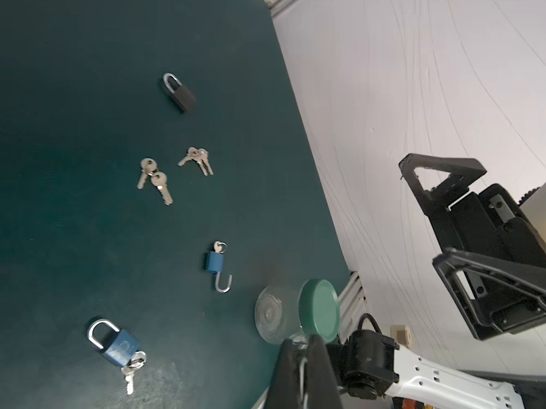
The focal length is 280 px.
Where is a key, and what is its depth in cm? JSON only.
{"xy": [157, 179], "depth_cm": 34.8}
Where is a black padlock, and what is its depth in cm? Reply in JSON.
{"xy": [179, 93], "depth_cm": 39.9}
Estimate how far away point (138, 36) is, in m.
0.38
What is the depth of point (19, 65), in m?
0.26
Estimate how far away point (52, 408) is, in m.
0.23
